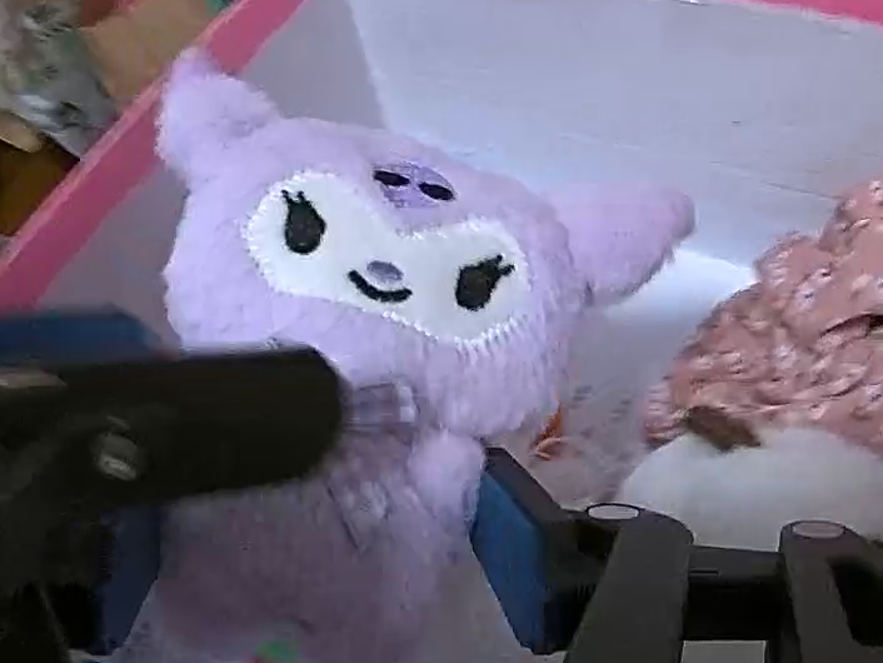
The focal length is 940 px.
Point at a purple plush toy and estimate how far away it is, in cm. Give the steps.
Position in the image: (422, 269)
Edges: (281, 661), (430, 150)
Span in the image = √((430 - 281)² + (661 - 150)²) = 532 px
Real span ≈ 9.1 cm
Depth = focal length × real span / span in the image = 940 × 9.1 / 532 = 16.1 cm
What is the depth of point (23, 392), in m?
0.09
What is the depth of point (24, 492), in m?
0.08
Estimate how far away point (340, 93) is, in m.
0.29
